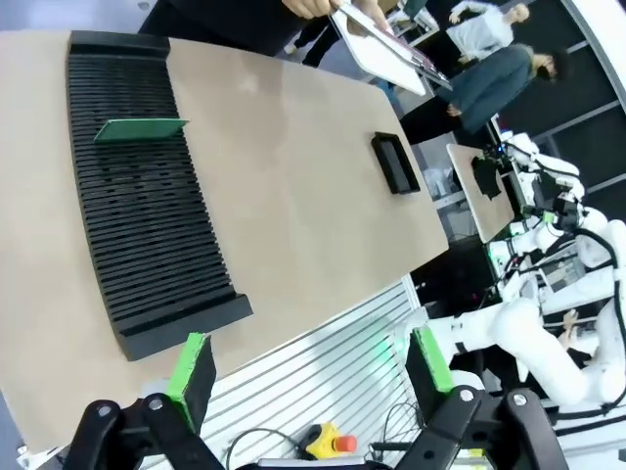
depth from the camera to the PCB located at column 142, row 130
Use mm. I'd estimate 431 millimeters.
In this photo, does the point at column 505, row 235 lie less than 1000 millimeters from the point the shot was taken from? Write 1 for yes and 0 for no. 0
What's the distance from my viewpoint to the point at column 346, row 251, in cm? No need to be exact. Somewhere near 73 centimeters.
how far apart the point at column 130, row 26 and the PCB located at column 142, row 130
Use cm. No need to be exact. ~160 centimeters
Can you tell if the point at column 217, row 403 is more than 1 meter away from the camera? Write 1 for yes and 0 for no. 0
